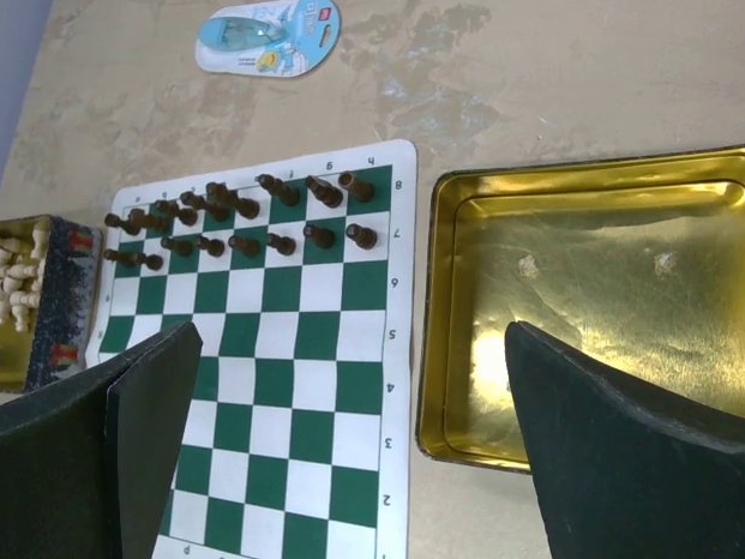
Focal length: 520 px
Tell me the sideways offset of the green-and-white checkered board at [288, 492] relative to the end effector.
Answer: 48 mm left.
Is the gold tray at [617, 252] beyond where the jaws end up after a 54 mm advance along their pointing direction? Answer yes or no.
Answer: Yes.
How far forward is the green-and-white checkered board, measured from the fingertips along where the gripper points?
Answer: Roughly 35 mm.
How far to the side of the end effector does the gold tray at [617, 252] lie?
Answer: 158 mm right.
